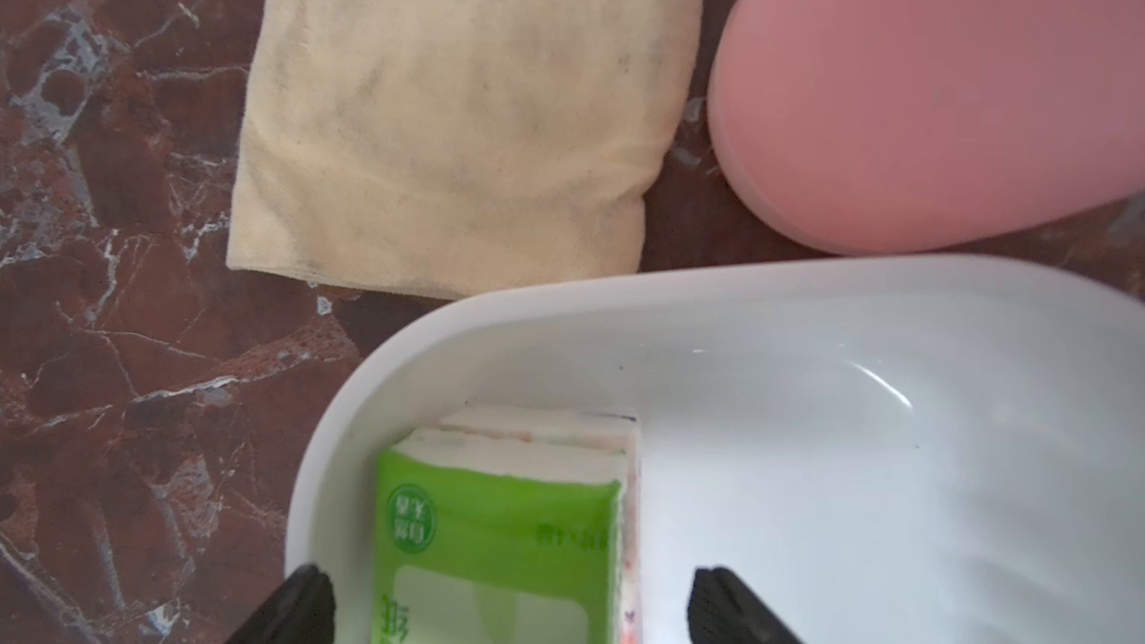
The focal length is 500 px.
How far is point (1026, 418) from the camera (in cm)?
10.5
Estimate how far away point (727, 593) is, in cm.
8.4
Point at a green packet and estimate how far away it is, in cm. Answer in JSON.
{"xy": [498, 514], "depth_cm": 9.6}
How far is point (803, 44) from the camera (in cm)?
8.9
